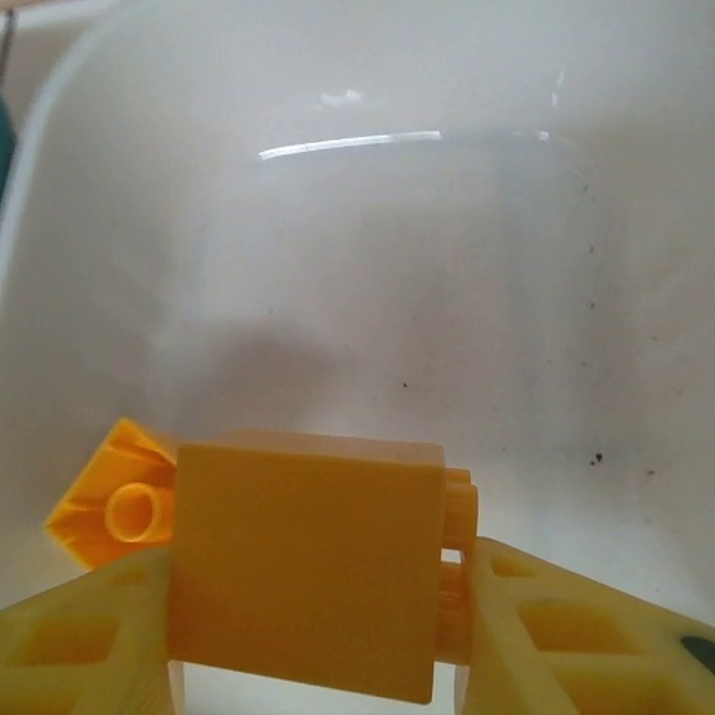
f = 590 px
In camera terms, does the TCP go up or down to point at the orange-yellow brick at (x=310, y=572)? up
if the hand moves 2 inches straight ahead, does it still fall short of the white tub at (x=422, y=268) Yes
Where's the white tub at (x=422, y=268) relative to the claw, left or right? right
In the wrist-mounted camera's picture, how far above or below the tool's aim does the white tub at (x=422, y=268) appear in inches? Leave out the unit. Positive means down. -0.8
